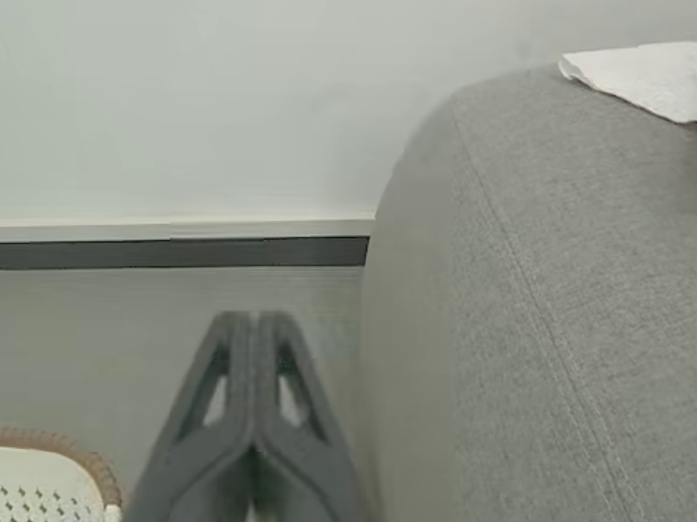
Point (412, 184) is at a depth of 0.451 m.
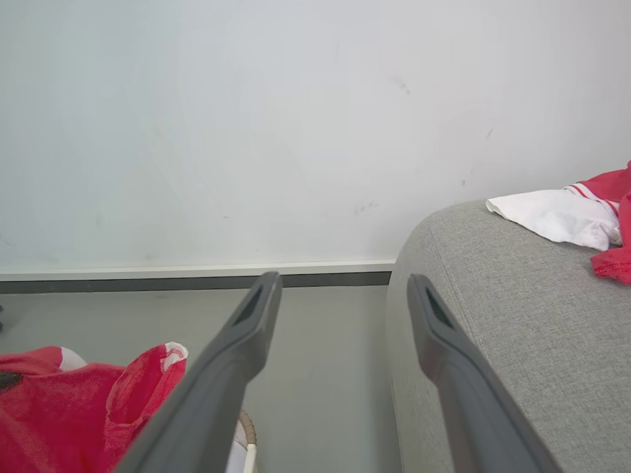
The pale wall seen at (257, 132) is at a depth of 0.599 m.
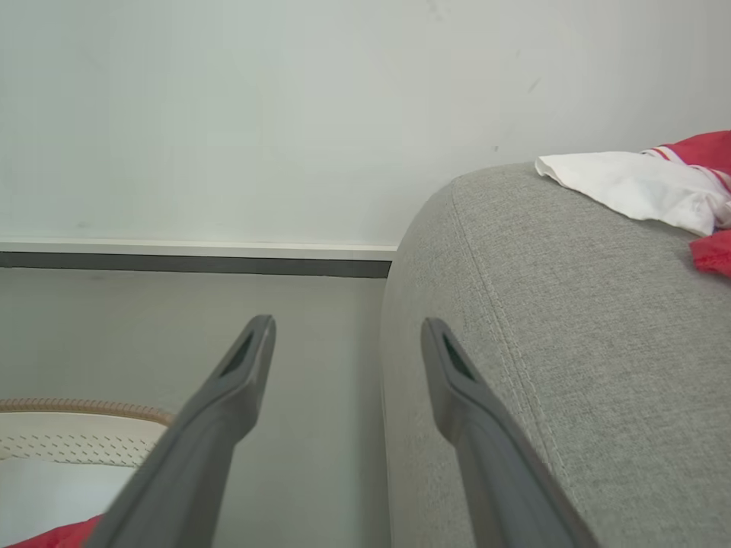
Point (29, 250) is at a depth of 0.655 m.
